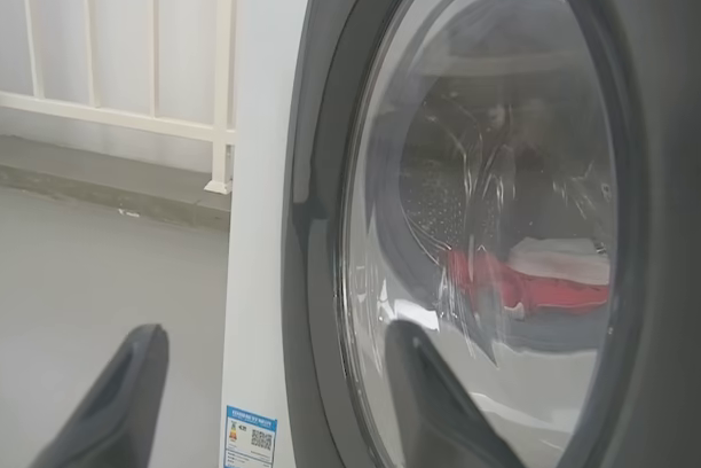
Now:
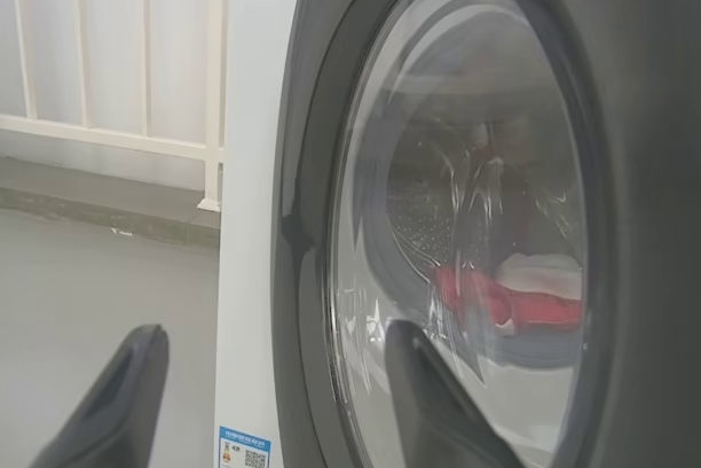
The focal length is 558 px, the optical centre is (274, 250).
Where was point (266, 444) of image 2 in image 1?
[273, 424]
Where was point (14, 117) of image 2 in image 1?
[21, 96]
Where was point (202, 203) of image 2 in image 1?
[209, 185]
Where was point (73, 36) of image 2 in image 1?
[81, 14]
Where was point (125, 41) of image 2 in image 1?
[133, 20]
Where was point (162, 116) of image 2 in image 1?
[170, 96]
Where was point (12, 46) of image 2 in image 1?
[19, 24]
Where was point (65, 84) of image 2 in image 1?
[73, 63]
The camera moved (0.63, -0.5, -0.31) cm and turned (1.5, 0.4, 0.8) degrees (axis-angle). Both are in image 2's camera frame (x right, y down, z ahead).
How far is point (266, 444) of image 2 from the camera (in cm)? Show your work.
Match in image 1: (273, 424)
Lens distortion: small
With the camera's turn undone = (273, 424) rotated by (-1.5, -0.4, -0.8) degrees = (272, 440)
Disparity in x = 272 − 266 = 6 px, too small to triangulate
Depth ≈ 64.5 cm
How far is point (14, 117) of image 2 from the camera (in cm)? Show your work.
Match in image 1: (21, 96)
Lens distortion: small
With the camera's turn undone = (21, 96) rotated by (-1.5, -0.4, -0.8) degrees = (16, 115)
Disparity in x = 16 − 14 = 2 px, too small to triangulate
Depth ≈ 128.5 cm
